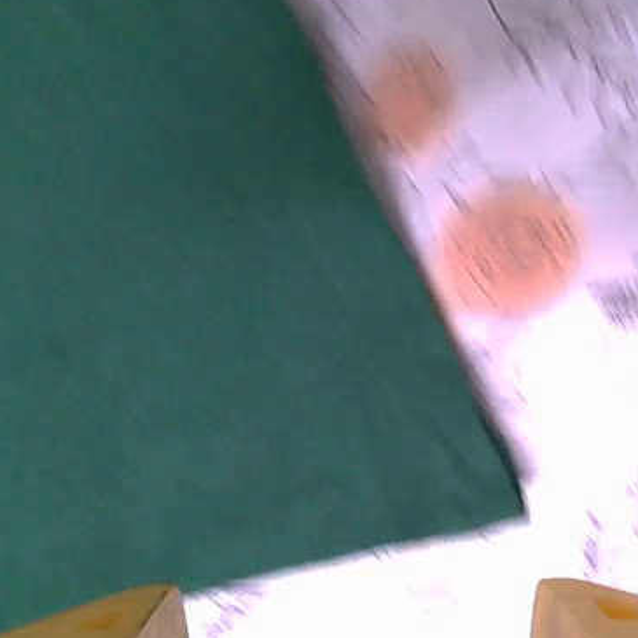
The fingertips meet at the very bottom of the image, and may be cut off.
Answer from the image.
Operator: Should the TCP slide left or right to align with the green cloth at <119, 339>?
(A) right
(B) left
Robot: B
